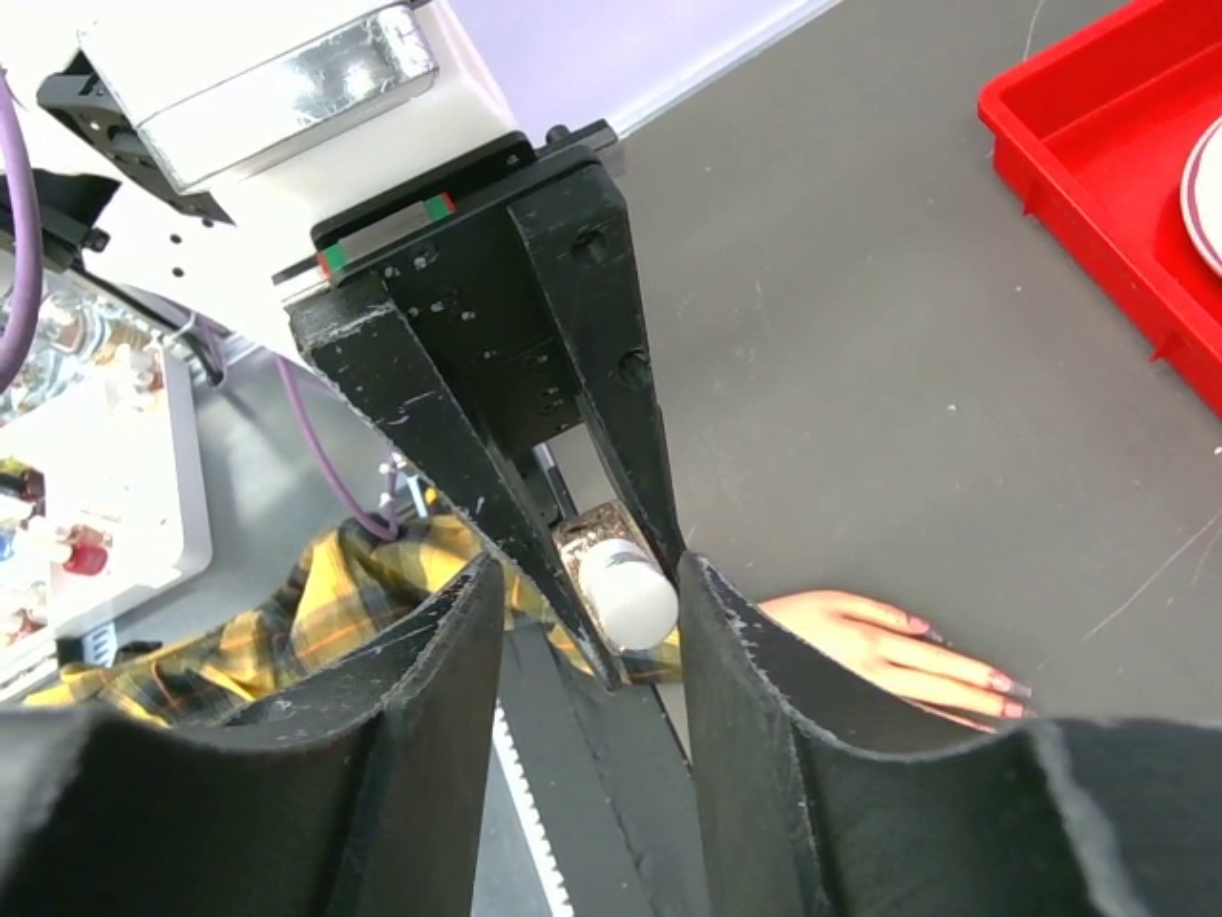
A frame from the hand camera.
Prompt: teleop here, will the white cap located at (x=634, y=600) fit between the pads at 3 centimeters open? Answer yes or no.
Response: yes

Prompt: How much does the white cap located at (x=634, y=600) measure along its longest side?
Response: About 2.7 centimeters, I think.

